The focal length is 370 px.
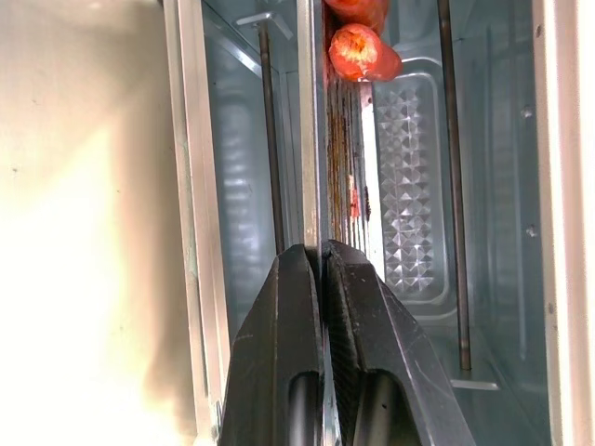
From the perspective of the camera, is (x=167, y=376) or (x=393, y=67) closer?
(x=393, y=67)

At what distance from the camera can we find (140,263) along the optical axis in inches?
7.71

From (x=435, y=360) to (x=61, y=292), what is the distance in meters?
0.152

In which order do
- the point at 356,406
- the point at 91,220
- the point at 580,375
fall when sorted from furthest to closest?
the point at 91,220 → the point at 580,375 → the point at 356,406

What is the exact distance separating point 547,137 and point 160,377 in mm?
208

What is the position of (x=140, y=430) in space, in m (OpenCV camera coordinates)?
(-0.076, 0.104, 0.181)

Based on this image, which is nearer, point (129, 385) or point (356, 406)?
point (356, 406)

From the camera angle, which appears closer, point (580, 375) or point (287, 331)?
point (287, 331)

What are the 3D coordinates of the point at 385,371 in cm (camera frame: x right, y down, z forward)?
(1.4, 2.3, 5.6)

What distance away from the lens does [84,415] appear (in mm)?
154

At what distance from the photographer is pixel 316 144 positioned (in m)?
0.092

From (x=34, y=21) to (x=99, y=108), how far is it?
0.136 feet

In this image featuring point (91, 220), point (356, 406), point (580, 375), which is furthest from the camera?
point (91, 220)

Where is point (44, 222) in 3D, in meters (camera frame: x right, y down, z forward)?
(-0.103, 0.000, 0.150)

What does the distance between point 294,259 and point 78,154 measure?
0.459 feet

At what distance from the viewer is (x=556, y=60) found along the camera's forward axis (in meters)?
0.117

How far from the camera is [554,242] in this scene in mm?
123

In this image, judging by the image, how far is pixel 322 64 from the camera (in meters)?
0.098

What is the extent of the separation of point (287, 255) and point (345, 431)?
3.7cm

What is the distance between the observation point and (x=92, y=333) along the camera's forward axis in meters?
0.163

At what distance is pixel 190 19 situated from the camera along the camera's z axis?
0.176 meters

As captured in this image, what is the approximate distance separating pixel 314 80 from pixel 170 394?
186 millimetres

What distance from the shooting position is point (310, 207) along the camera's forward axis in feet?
0.297
